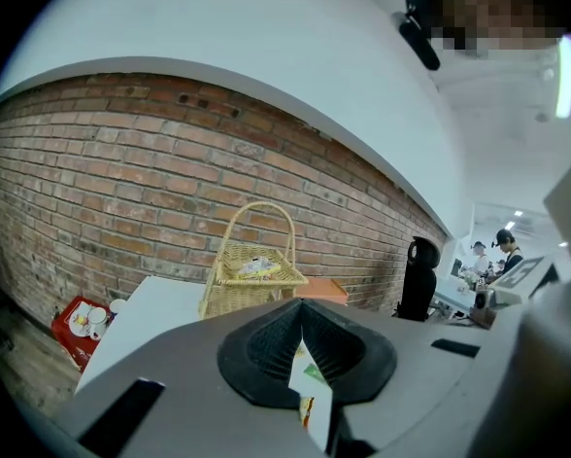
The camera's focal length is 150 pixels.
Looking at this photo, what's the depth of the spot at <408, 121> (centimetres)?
About 54.2 cm
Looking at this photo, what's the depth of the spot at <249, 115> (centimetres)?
About 43.8 cm
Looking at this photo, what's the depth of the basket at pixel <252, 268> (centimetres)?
About 23.7 cm
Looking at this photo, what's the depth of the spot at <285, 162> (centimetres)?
About 52.1 cm
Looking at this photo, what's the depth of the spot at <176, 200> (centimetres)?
About 42.2 cm
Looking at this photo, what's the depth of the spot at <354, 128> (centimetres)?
About 43.6 cm
